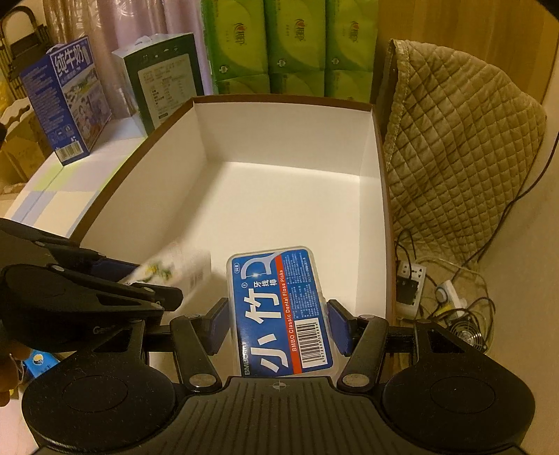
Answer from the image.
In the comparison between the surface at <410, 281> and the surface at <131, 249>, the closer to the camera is the surface at <131, 249>.
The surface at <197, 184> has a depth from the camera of 36.8 cm.
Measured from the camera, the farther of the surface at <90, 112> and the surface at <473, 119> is the surface at <90, 112>.
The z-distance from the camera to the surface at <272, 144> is 35.3 cm.
